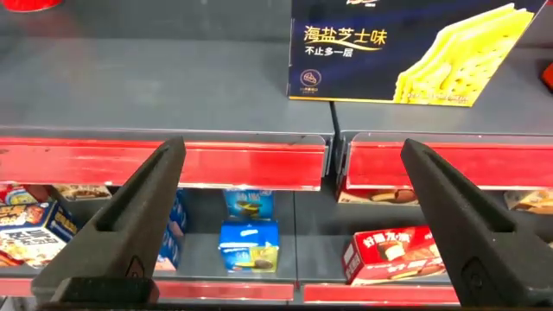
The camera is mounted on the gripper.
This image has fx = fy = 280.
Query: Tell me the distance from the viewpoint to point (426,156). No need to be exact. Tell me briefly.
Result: That's 11 centimetres.
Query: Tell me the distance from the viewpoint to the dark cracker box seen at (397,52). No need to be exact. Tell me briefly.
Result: That's 21 centimetres.
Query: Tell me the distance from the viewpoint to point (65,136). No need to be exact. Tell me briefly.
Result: That's 23 centimetres.
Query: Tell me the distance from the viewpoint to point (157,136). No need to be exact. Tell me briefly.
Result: That's 23 centimetres.
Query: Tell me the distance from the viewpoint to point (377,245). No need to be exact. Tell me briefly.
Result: That's 48 centimetres.
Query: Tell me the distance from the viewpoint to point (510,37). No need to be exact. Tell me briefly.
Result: That's 20 centimetres.
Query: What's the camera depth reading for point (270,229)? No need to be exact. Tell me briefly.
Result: I'd say 48 centimetres.
